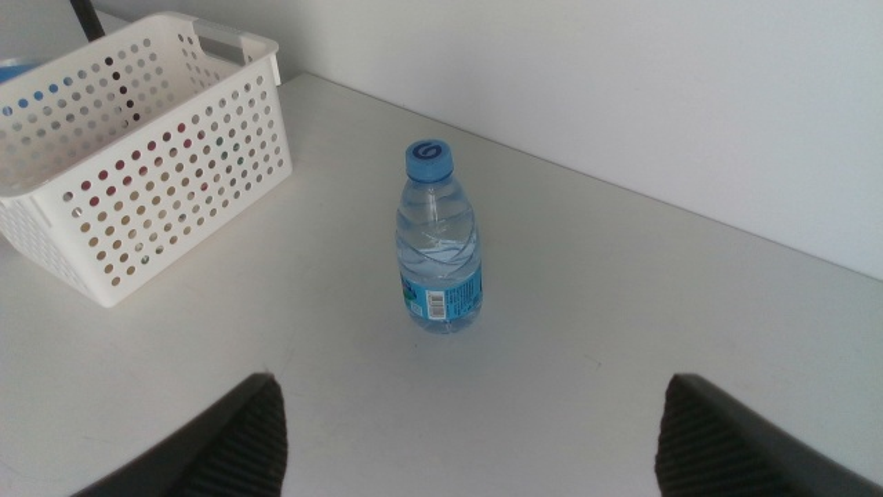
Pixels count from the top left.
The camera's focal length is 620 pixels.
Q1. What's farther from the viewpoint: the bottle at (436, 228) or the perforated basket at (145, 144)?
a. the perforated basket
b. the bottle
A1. a

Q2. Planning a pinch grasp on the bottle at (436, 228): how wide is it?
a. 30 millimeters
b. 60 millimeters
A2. b

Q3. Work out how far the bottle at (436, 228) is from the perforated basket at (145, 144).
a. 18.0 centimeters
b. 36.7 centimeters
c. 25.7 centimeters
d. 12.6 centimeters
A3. c

